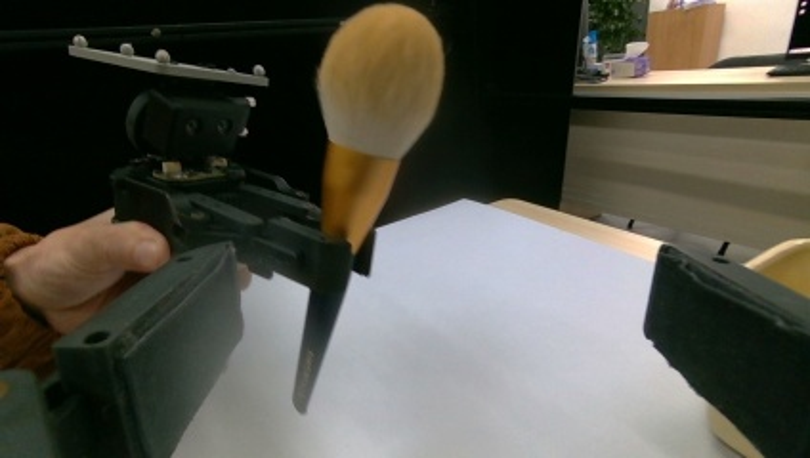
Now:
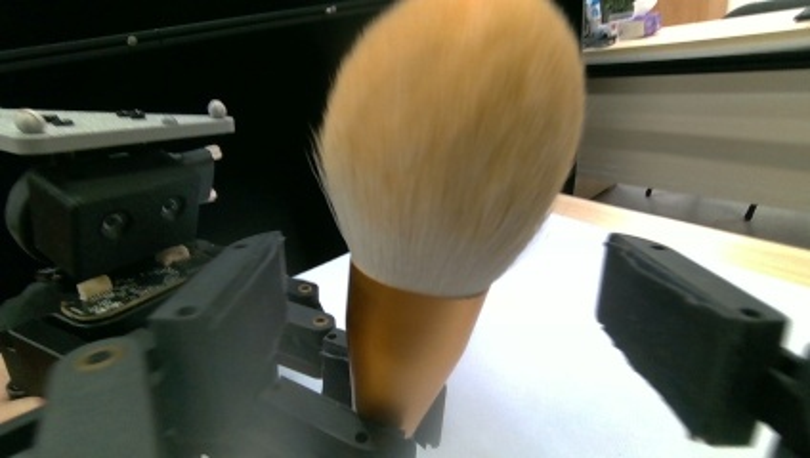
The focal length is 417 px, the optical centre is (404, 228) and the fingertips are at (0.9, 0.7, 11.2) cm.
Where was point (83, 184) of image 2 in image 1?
[180, 99]
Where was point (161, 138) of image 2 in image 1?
[226, 80]
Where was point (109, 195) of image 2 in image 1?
[194, 107]
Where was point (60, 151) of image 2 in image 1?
[175, 75]
